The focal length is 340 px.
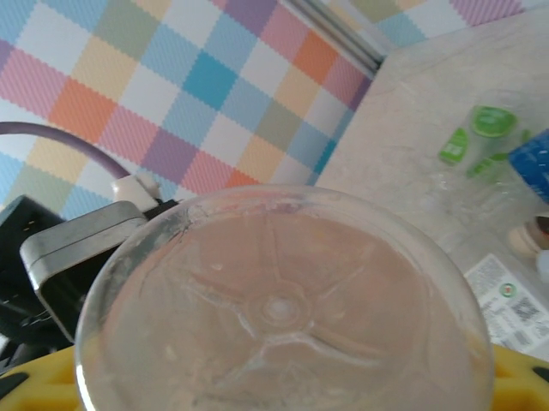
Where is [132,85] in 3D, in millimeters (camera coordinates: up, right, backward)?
(229, -259, -630)

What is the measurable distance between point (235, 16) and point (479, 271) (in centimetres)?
62.6

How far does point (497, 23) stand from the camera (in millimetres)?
505

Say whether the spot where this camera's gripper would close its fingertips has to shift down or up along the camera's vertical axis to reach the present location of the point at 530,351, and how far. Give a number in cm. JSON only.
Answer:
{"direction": "down", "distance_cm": 7.7}

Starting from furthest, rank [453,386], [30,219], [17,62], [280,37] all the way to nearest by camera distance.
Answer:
[280,37]
[17,62]
[30,219]
[453,386]

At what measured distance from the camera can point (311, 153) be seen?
0.799m

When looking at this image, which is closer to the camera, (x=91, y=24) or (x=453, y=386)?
(x=453, y=386)

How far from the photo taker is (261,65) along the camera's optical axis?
709 mm

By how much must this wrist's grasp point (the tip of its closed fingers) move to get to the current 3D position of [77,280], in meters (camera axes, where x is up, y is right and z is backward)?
(0.010, -0.066, -0.020)

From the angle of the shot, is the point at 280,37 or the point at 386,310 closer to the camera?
the point at 386,310

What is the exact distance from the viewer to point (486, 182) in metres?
0.355

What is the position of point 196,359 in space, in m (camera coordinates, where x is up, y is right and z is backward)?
(-0.031, -0.015, -0.068)

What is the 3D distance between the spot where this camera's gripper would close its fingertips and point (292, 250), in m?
0.023

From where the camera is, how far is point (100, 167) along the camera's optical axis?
647 millimetres

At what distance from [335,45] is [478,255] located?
1.972ft

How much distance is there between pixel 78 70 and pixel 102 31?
8.2 cm

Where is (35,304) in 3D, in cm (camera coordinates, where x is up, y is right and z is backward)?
(-5.5, -13.2, -18.8)

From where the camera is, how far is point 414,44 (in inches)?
26.01

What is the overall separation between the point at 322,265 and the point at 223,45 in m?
0.683

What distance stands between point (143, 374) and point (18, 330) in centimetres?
21.0

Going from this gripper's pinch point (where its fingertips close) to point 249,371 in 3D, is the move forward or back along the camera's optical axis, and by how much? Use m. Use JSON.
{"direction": "back", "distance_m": 0.026}

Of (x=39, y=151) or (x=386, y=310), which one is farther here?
(x=39, y=151)

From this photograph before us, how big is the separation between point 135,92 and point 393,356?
0.679 metres

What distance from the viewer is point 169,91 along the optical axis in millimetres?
655

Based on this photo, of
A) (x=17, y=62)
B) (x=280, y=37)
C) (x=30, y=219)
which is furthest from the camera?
(x=280, y=37)

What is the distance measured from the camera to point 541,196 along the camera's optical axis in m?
0.309

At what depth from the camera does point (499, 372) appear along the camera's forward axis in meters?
0.061
